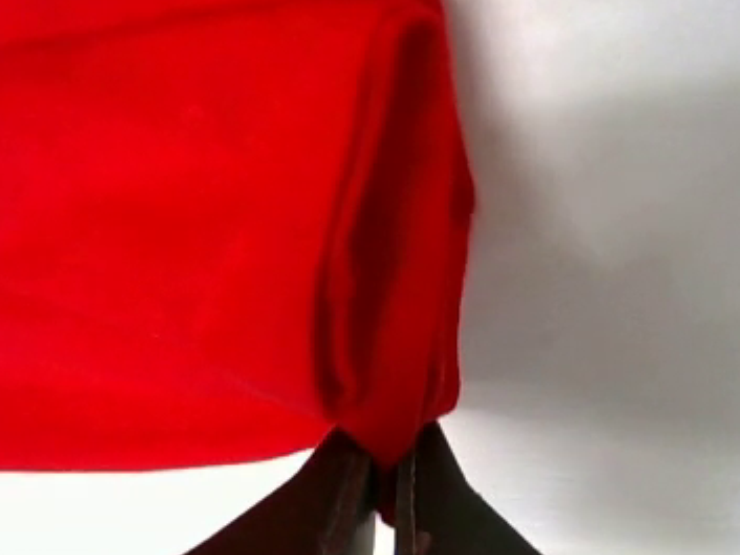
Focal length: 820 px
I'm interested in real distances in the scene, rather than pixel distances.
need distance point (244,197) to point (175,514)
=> 0.118 metres
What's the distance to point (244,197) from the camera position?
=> 0.132 metres
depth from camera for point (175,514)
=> 0.217 metres
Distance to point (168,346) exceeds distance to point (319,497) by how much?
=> 0.055 metres
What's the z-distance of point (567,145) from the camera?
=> 0.133 metres
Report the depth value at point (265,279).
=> 0.137 metres
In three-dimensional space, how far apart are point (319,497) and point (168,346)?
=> 0.065 metres
